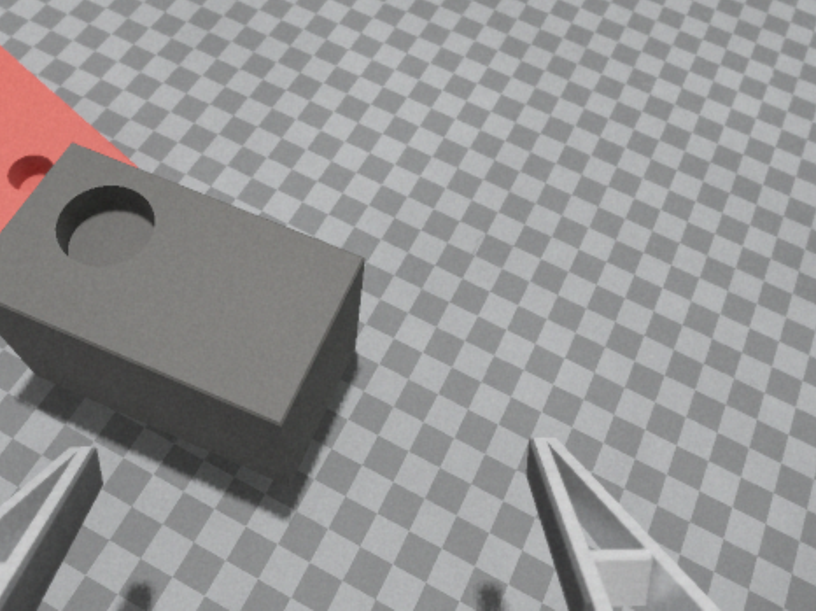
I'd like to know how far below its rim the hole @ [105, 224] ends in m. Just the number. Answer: 0.008
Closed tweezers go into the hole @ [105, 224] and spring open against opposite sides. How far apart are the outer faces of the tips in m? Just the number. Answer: 0.019
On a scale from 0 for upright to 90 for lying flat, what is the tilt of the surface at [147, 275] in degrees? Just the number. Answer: 90
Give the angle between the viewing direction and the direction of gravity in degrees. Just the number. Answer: 28
